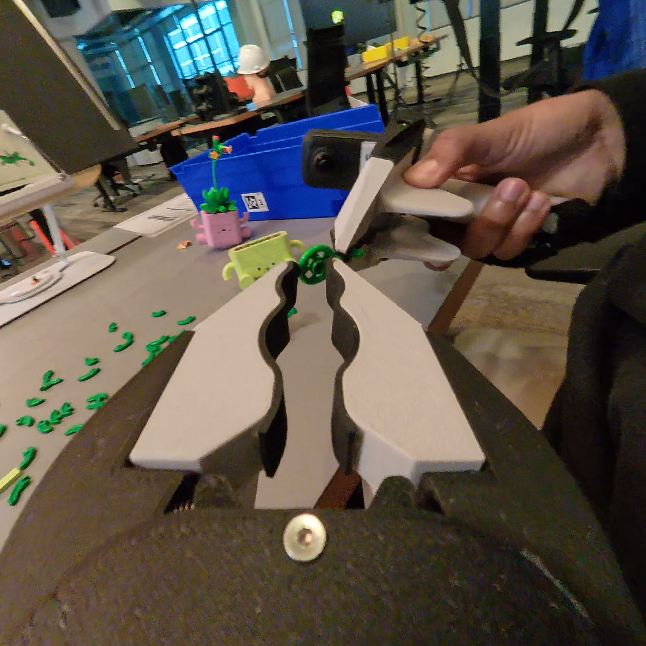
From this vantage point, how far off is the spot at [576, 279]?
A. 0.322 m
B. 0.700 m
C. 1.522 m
A. 0.322 m

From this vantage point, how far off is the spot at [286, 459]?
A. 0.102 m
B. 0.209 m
B. 0.209 m

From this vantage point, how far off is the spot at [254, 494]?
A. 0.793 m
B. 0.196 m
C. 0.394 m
B. 0.196 m

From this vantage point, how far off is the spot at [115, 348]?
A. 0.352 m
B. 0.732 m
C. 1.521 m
A. 0.352 m

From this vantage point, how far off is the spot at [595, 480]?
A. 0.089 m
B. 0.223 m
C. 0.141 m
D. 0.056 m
C. 0.141 m

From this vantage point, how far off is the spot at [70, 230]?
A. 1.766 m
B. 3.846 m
B. 3.846 m

